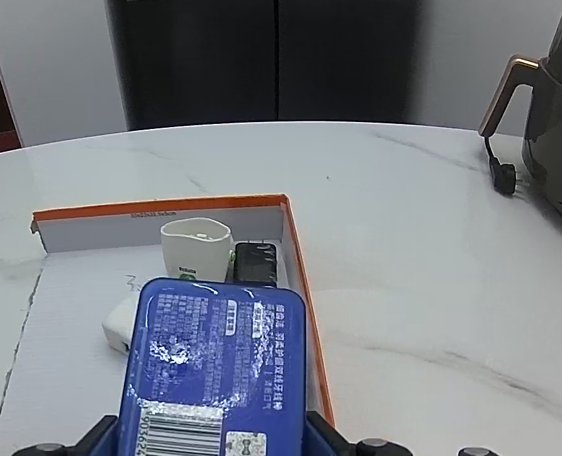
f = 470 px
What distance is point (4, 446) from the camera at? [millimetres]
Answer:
~255 millimetres
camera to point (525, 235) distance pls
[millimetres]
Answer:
~468 millimetres
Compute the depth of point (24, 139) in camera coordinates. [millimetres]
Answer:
~1294 millimetres
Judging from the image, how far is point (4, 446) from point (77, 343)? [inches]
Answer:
~3.9 inches
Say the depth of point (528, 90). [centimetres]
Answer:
~90.3 centimetres
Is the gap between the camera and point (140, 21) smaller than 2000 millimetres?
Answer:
Yes
